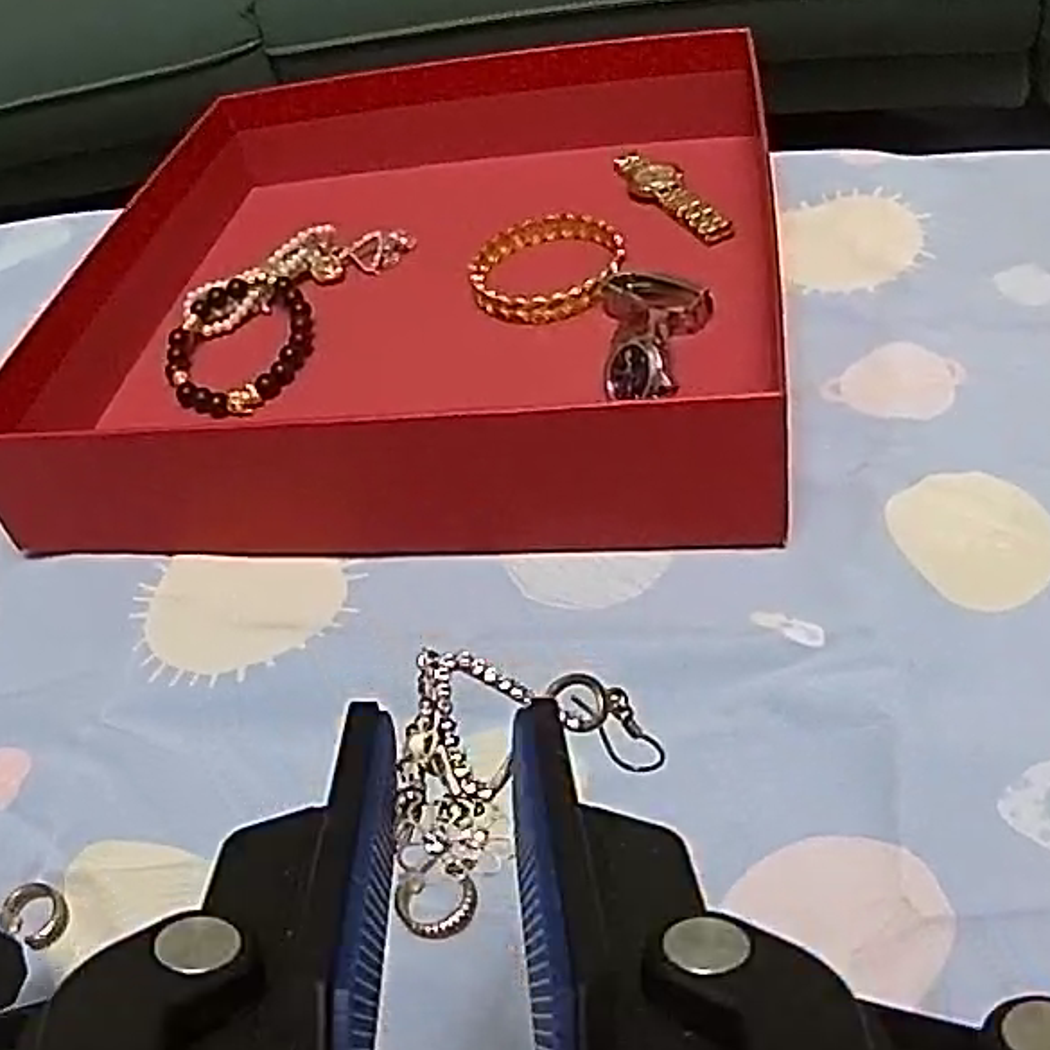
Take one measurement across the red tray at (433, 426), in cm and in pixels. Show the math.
Actual span ≈ 25.2 cm
Edge pixels: (49, 304), (780, 288)
Span in the image = √((780 − 49)² + (304 − 288)²) = 731 px
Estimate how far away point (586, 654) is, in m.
0.262
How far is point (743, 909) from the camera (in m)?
0.202
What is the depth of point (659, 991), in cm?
7.4
